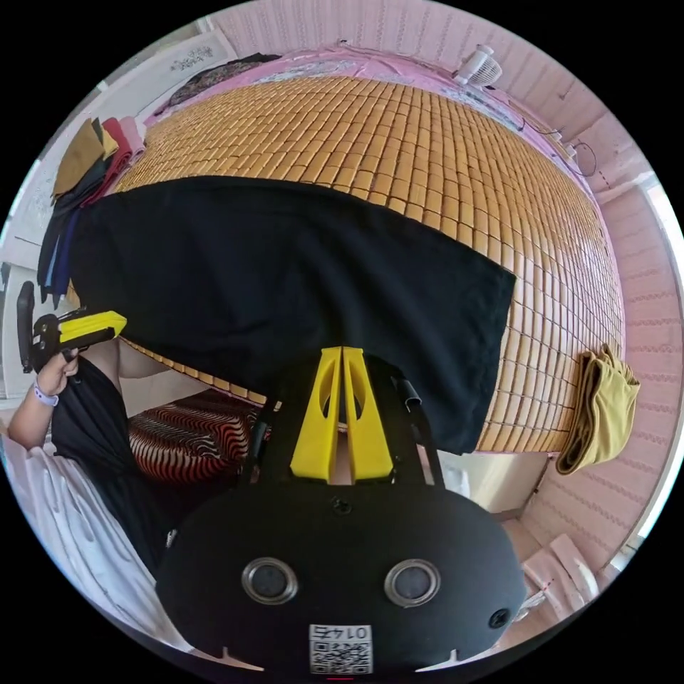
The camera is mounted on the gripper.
Prompt: Checking: how far is the surface at (412, 266) from the surface at (439, 251) (cm)? Roughly is fine. Format: JSON
Response: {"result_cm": 5}

Prompt: camera to the surface at (412, 266) distance pls
I need it in cm. Roughly is fine. Format: JSON
Response: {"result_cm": 22}

Prompt: Where along the depth axis is the surface at (439, 251), counting from the camera (cm)? Roughly is fine. Format: JSON
Response: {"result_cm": 23}

Prompt: The surface at (516, 264) to the surface at (449, 363), how far (cm)? Roughly is fine. Format: JSON
Response: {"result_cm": 21}

Prompt: So is the surface at (497, 358) further from the camera than 40 cm, would you say? Format: JSON
Response: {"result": false}

Prompt: Give me the depth of the surface at (516, 264). I need it in cm. Roughly is fine. Format: JSON
Response: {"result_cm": 23}

Prompt: What depth would a depth sensor at the camera report for the surface at (196, 206) (cm)? Roughly is fine. Format: JSON
Response: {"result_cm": 23}

Prompt: Give me the depth of the surface at (449, 363). I need it in cm. Roughly is fine. Format: JSON
Response: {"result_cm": 22}

